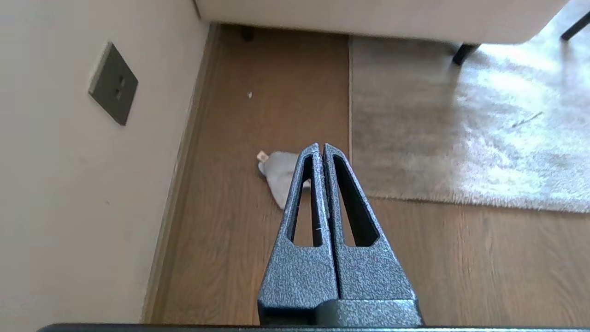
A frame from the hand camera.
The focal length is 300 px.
Is distance camera to pixel (439, 273) smaller than 100 cm?

yep

Give me the range from the camera to pixel (568, 248). Give it in cm. Use a full sentence.

Relative to the camera, pixel (568, 248) sits at a depth of 73.3 cm.

How far from the camera would you say pixel (215, 116) is, in cm? Tell me briefly.

The picture puts pixel (215, 116) at a depth of 82.2 cm.

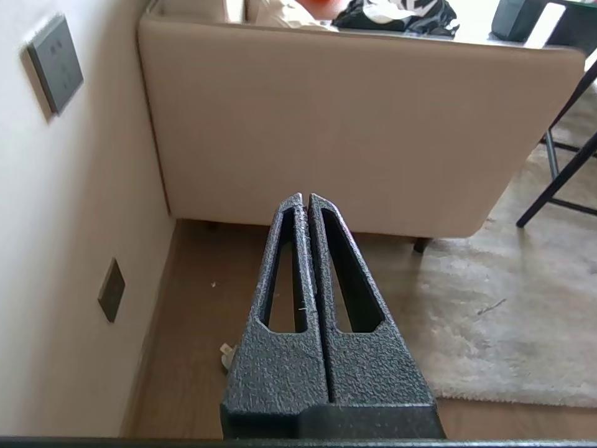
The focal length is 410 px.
Is distance camera to pixel (5, 276) smaller than 70 cm?

yep

Give me the range from the camera to pixel (216, 284). Give it in cm. Use a full sentence.

Relative to the camera, pixel (216, 284) sits at a depth of 113.3 cm.

How far from the camera would you say pixel (541, 386) is, in cm? Tell me briefly.

The picture puts pixel (541, 386) at a depth of 105.6 cm.

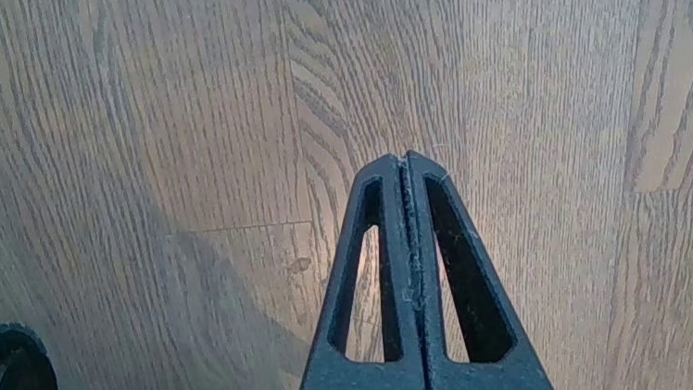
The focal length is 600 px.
Is distance camera to pixel (318, 159) smaller than 20 cm?

nope

Give me the range from the camera to pixel (21, 233). Give it in cm. Use a full sentence.

Relative to the camera, pixel (21, 233) sits at a depth of 50.2 cm.

How far from the camera would you say pixel (272, 219) is, in cm? Tell me briefly.

The picture puts pixel (272, 219) at a depth of 49.1 cm.

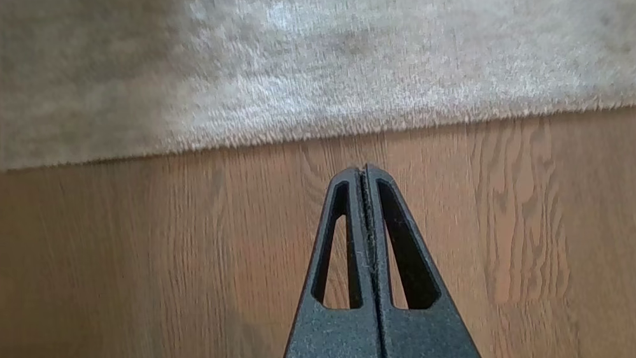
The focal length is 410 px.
Is distance camera to pixel (284, 254) smaller than 40 cm?

nope

Give me the range from the camera to pixel (47, 239). Give it in cm. Use a full sentence.

Relative to the camera, pixel (47, 239) sits at a depth of 64.9 cm.

How far from the camera would you say pixel (540, 201) is, in cm? Tell me briefly.

The picture puts pixel (540, 201) at a depth of 60.0 cm.

